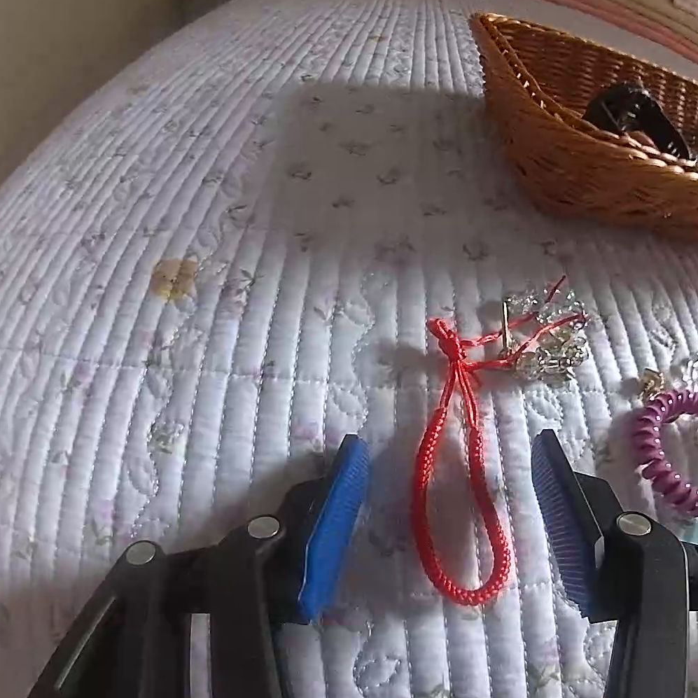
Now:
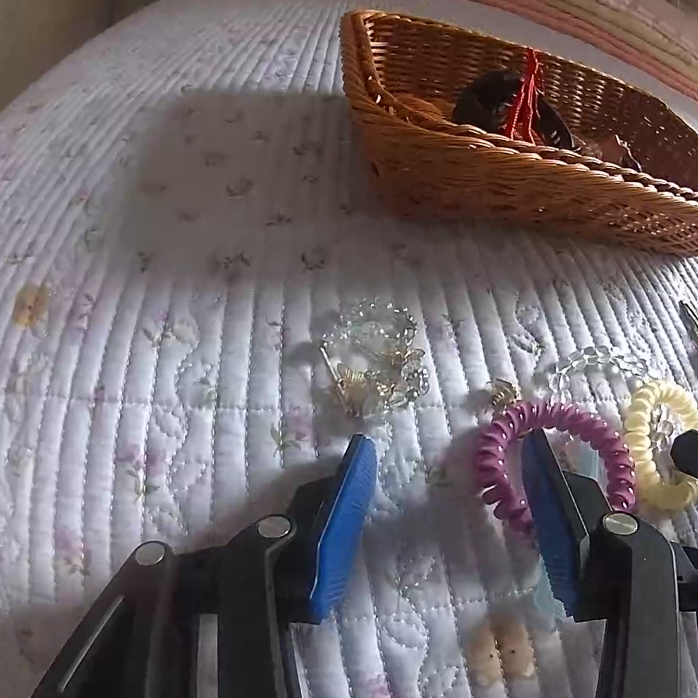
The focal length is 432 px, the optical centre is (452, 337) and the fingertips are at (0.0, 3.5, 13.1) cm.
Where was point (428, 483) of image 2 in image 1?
[595, 459]
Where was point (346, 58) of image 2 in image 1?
[492, 60]
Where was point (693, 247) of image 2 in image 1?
out of view
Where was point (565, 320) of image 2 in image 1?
[691, 319]
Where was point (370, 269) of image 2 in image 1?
[526, 263]
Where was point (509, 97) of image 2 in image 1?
[632, 108]
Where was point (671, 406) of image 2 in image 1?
out of view
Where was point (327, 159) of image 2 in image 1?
[468, 156]
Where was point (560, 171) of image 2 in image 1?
[696, 183]
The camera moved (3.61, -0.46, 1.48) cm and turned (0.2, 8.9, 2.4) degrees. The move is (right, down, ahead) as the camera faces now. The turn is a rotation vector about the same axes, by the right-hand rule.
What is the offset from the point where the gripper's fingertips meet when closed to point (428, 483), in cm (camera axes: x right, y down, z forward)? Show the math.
Match in image 1: (595, 459)
Lens distortion: too large to triangulate
Depth by eye ≈ 12.9 cm
Right of the camera ≈ -0.7 cm
Down from the camera ≈ 4.6 cm
Offset = (right, down, depth) - fingertips = (-0.7, 4.6, 12.9) - (0.0, 3.5, 13.1) = (-0.7, 1.1, -0.2) cm
Would closing now pinch that exact spot? maybe
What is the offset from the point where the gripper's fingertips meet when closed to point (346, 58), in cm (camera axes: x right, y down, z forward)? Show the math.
Match in image 1: (492, 60)
Lens distortion: too large to triangulate
Depth by eye ≈ 16.0 cm
Right of the camera ≈ -4.8 cm
Down from the camera ≈ -12.5 cm
Offset = (right, down, depth) - fingertips = (-4.8, -12.5, 16.0) - (0.0, 3.5, 13.1) = (-4.8, -16.0, 2.9) cm
Would closing now pinch that exact spot? no
